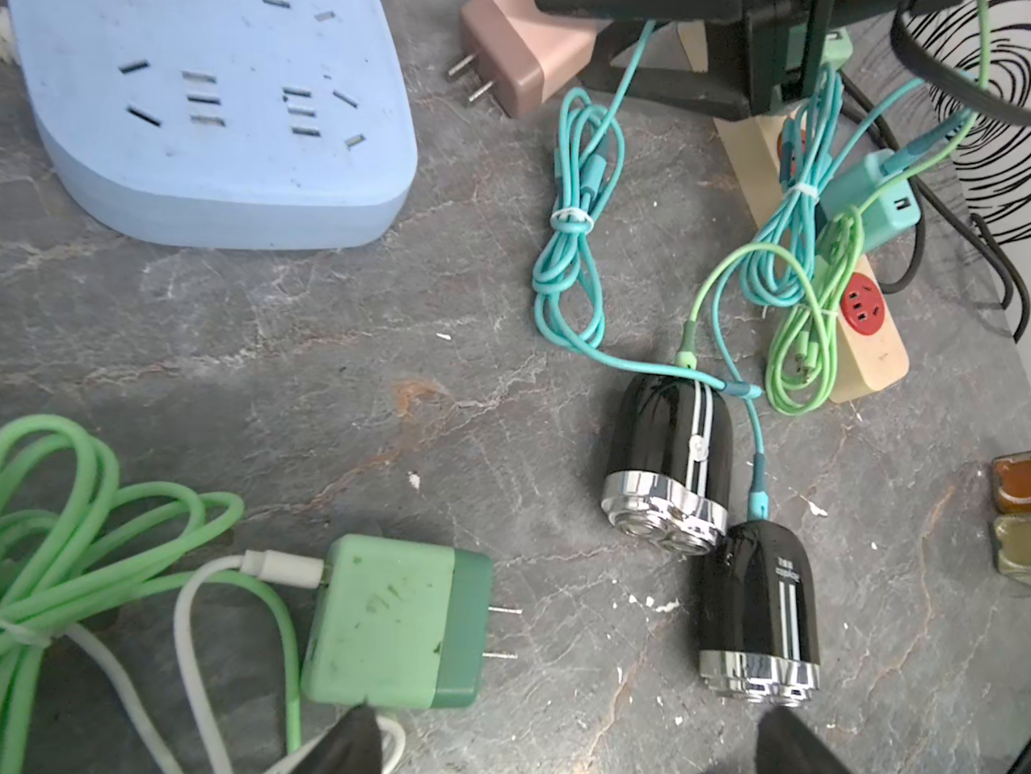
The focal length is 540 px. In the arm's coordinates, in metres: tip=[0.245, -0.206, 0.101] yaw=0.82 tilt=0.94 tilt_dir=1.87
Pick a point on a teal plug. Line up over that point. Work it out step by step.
Teal plug: at (886, 205)
Going straight down, the gripper lands at: (435, 680)
Offset right in the picture ≈ 0.205 m
Offset up in the picture ≈ 0.197 m
Picture right, in the arm's axes = (cos(yaw), sin(yaw)) = (cos(0.82), sin(0.82)) = (0.682, 0.731)
Picture up, in the arm's axes = (-sin(yaw), cos(yaw)) = (-0.731, 0.682)
Move = offset right × picture right + offset up × picture up = 0.205 × (0.682, 0.731) + 0.197 × (-0.731, 0.682) = (-0.004, 0.284) m
New position = tip + move = (0.245, -0.206) + (-0.004, 0.284) = (0.241, 0.078) m
Distance to move = √((-0.004)² + 0.284²) = 0.284 m
Lined up already (within 0.02 m)? 0.284 ≥ 0.02, so no
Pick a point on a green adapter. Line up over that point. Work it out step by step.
Green adapter: at (396, 636)
Going straight down, the gripper lands at: (435, 680)
Offset right in the picture ≈ -0.012 m
Offset up in the picture ≈ 0.011 m
Picture right, in the arm's axes = (cos(yaw), sin(yaw)) = (cos(0.82), sin(0.82)) = (0.682, 0.731)
Picture up, in the arm's axes = (-sin(yaw), cos(yaw)) = (-0.731, 0.682)
Move = offset right × picture right + offset up × picture up = -0.012 × (0.682, 0.731) + 0.011 × (-0.731, 0.682) = (-0.016, -0.001) m
New position = tip + move = (0.245, -0.206) + (-0.016, -0.001) = (0.229, -0.207) m
Distance to move = √((-0.016)² + (-0.001)²) = 0.016 m
Lined up already (within 0.02 m)? 0.016 < 0.02, so yes
